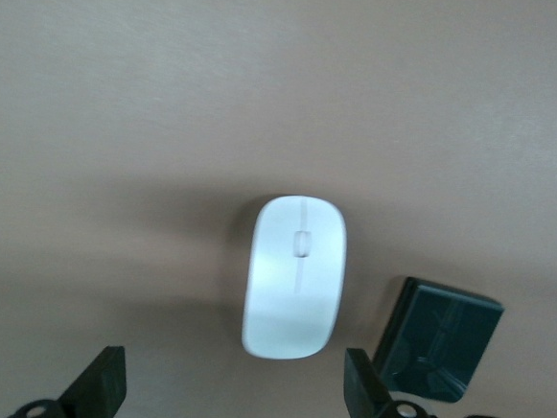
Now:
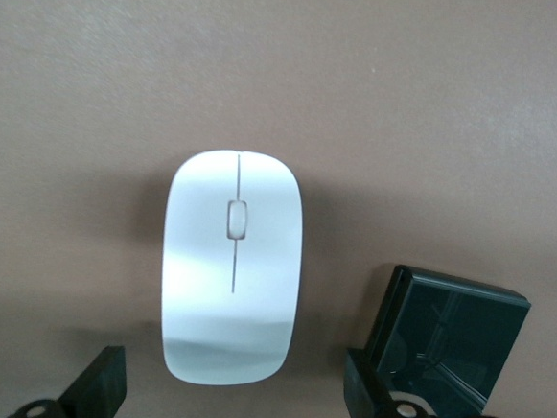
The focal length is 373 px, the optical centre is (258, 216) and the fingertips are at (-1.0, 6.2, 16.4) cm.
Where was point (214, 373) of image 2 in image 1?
[276, 349]
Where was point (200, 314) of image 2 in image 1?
[274, 307]
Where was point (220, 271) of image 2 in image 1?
[288, 278]
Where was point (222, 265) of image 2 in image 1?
[290, 274]
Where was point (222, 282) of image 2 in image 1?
[289, 286]
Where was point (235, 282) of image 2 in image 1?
[297, 286]
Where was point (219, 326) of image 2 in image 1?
[285, 315]
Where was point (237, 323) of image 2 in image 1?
[297, 314]
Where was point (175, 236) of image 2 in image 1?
[260, 253]
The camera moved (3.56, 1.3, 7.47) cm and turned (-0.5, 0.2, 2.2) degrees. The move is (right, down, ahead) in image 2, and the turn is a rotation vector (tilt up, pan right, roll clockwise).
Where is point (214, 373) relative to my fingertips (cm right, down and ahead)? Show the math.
Same point in image 1: (276, 349)
Lens distortion: small
With the camera's turn undone = (276, 349) rotated by (0.5, -0.2, -2.2) degrees = (280, 345)
Disparity in x = 280 − 214 = 66 px
Pixels from centre = 280 − 258 = 22 px
Depth = (focal length × move right − pixels from centre × move ahead) ÷ disparity = (373 × 3.56 − 22 × 7.47) ÷ 66 = (1327.88 − 164.34) ÷ 66 = 1163.54 ÷ 66 = 17.6 cm
Right of the camera = (x − centre x) × depth ÷ focal length = (214 − 258) × 17.6 ÷ 373 = -2.1 cm
Down from the camera = (y − centre y) × depth ÷ focal length = (373 − 216) × 17.6 ÷ 373 = 7.4 cm
From the fingertips = (right, down, depth) − fingertips = (-2.1, 7.4, 17.6) − (-1.0, 6.2, 16.4) = (-1.1, 1.2, 1.2) cm
Is that point where the fingertips would close? maybe
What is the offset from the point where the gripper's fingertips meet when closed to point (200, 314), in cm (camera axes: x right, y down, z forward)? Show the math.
Same point in image 1: (274, 307)
Lens distortion: small
With the camera's turn undone = (274, 307) rotated by (0.5, -0.2, -2.2) degrees = (276, 303)
Disparity in x = 276 − 200 = 76 px
Pixels from centre = 276 − 258 = 18 px
Depth = (focal length × move right − pixels from centre × move ahead) ÷ disparity = (373 × 3.56 − 18 × 7.47) ÷ 76 = (1327.88 − 134.46) ÷ 76 = 1193.42 ÷ 76 = 15.7 cm
Right of the camera = (x − centre x) × depth ÷ focal length = (200 − 258) × 15.7 ÷ 373 = -2.4 cm
Down from the camera = (y − centre y) × depth ÷ focal length = (314 − 216) × 15.7 ÷ 373 = 4.1 cm
From the fingertips = (right, down, depth) − fingertips = (-2.4, 4.1, 15.7) − (-1.0, 6.2, 16.4) = (-1.4, -2.1, -0.7) cm
Is that point where the fingertips would close? no
